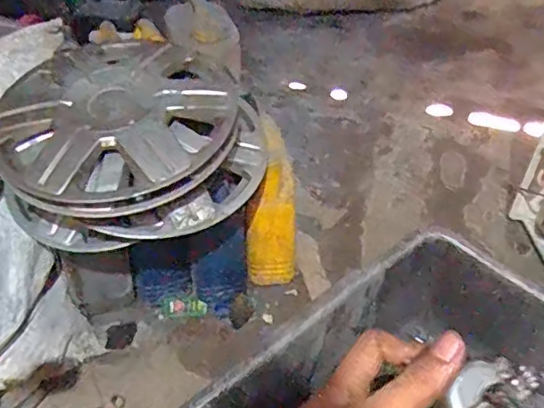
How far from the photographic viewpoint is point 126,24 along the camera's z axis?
131.3 cm

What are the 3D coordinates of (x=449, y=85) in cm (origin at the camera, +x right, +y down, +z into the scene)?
(53.2, -35.4, 164.2)

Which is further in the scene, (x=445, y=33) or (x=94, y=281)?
(x=445, y=33)

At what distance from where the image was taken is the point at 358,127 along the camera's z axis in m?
1.464

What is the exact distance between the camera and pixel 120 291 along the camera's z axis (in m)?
0.971

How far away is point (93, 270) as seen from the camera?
0.956 metres

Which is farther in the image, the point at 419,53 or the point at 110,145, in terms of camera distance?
the point at 419,53

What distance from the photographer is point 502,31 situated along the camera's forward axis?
190.2 centimetres

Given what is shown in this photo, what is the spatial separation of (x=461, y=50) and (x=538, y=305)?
156.3 centimetres

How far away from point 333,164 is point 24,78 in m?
0.738

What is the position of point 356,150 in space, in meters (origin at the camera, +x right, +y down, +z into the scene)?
(0.213, -0.136, 1.385)

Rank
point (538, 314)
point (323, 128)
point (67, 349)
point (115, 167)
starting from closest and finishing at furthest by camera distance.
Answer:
1. point (538, 314)
2. point (115, 167)
3. point (67, 349)
4. point (323, 128)

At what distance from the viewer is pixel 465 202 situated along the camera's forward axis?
1.226 meters

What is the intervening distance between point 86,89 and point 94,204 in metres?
0.192

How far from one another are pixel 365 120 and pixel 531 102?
1.644ft

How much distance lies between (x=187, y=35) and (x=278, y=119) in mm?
322

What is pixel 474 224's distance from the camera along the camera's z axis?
1.168 metres

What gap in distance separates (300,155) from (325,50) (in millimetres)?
573

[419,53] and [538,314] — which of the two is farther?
[419,53]

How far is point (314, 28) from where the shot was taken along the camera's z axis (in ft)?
5.989

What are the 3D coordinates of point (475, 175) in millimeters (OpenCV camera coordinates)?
(486, -69, 1308)

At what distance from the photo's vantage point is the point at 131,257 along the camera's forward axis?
0.977 m

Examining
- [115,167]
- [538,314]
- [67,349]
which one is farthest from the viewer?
[67,349]
